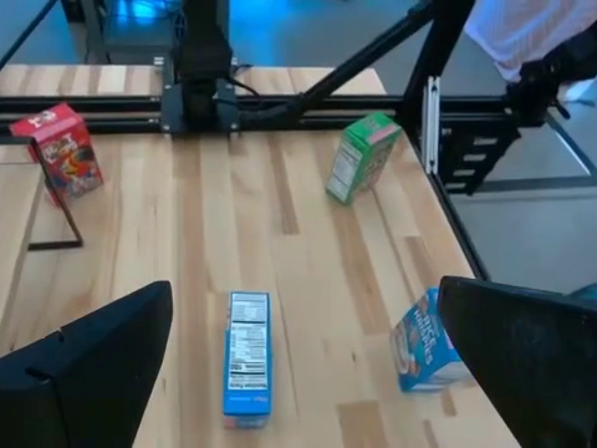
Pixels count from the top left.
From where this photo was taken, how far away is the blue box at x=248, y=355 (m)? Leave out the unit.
0.390
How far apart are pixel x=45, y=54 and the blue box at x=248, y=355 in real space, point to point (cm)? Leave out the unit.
239.1
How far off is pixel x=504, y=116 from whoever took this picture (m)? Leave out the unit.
0.812
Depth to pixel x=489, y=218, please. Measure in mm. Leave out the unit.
2083
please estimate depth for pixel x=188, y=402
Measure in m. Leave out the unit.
0.414
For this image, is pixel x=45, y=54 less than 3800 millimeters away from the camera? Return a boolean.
True
